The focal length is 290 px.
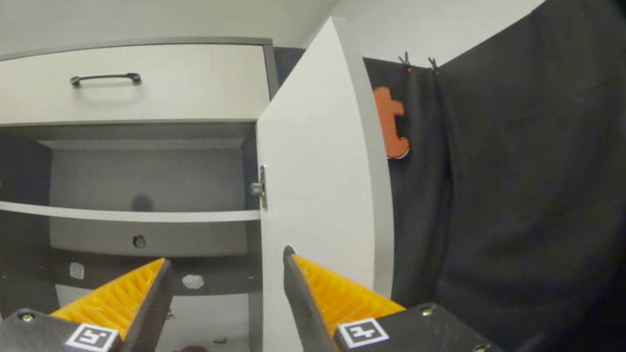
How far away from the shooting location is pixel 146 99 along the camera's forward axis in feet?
1.054

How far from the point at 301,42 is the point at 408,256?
226.4 centimetres

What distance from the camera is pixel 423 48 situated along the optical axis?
1187 mm

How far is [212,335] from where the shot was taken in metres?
0.575

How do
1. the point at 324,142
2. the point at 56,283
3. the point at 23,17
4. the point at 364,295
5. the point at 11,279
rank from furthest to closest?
1. the point at 23,17
2. the point at 56,283
3. the point at 11,279
4. the point at 324,142
5. the point at 364,295

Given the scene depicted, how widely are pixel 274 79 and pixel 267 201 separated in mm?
214

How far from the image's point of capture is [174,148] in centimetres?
57.7

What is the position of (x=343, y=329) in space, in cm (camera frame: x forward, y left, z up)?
(8.0, -1.5, -5.7)

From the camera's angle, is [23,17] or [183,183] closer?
[183,183]

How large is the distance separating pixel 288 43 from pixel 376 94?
1804 millimetres

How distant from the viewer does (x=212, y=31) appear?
190.4 cm

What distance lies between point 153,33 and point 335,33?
2.317 meters

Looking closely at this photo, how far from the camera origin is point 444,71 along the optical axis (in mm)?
994

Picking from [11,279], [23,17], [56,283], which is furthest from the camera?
[23,17]

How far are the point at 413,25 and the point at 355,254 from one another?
1503 millimetres

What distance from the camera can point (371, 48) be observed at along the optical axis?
5.031 feet

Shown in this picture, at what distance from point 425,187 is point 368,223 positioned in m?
0.831

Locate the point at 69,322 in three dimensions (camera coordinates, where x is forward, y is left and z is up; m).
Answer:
(0.053, 0.071, -0.060)

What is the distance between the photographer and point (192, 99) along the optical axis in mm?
348

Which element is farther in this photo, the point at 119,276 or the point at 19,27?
the point at 19,27

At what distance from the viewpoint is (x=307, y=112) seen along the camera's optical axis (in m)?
0.225

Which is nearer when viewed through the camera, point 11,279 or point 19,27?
point 11,279

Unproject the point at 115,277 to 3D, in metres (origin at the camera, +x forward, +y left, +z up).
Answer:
(0.504, 0.439, -0.299)
